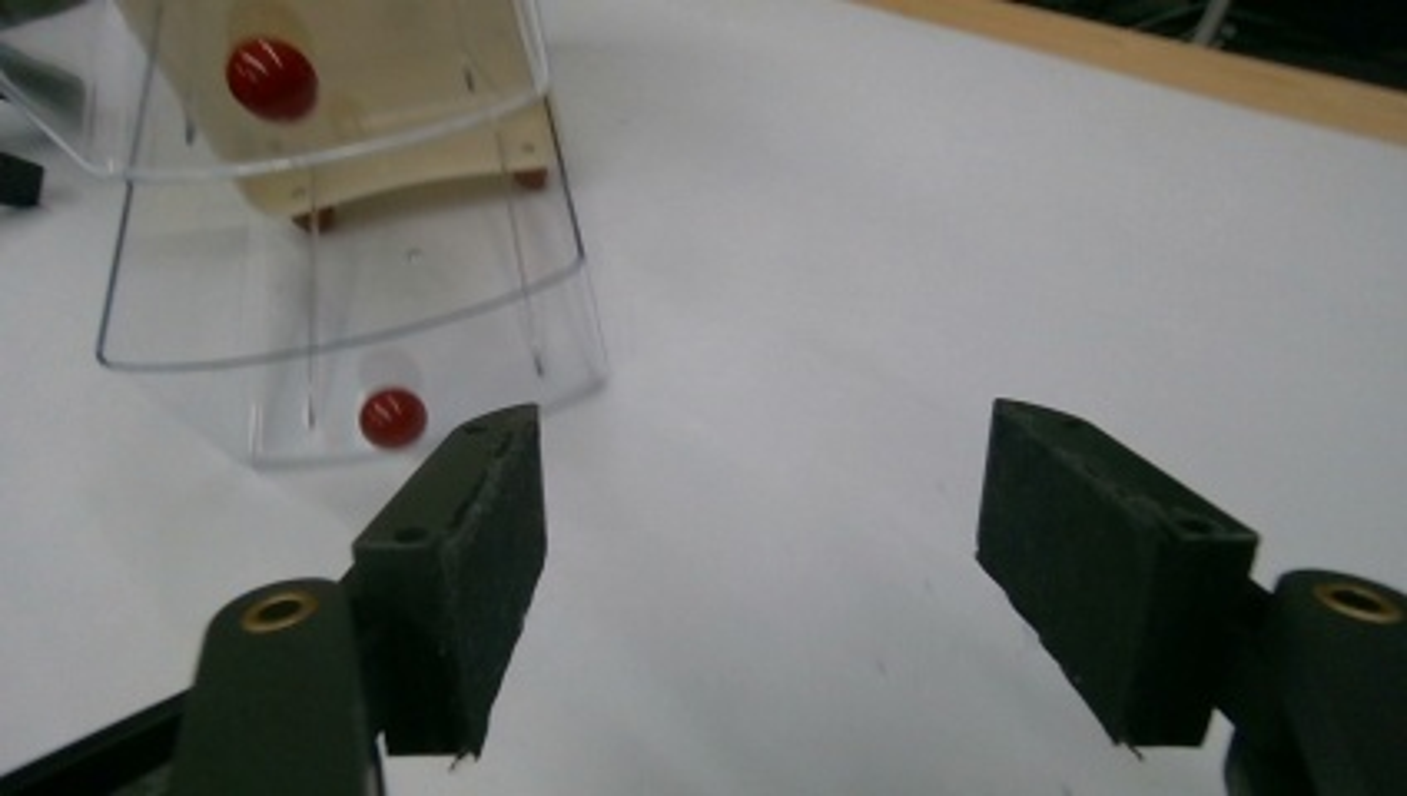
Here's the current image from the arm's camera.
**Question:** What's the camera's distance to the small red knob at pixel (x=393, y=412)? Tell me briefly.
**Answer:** Somewhere near 18.7 centimetres.

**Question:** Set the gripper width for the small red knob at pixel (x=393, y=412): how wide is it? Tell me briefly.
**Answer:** Close to 1.6 centimetres.

